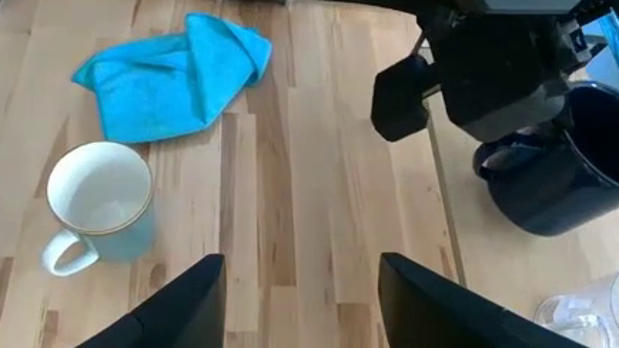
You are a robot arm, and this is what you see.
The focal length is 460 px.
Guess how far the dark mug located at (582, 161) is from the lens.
About 35.1 centimetres.

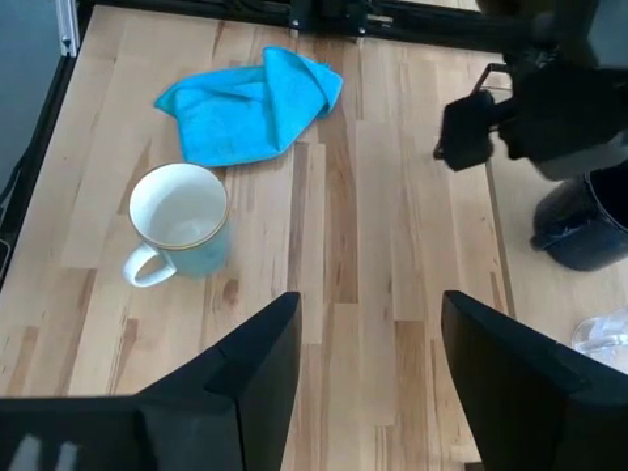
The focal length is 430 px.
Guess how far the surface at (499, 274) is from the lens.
About 56.0 centimetres.

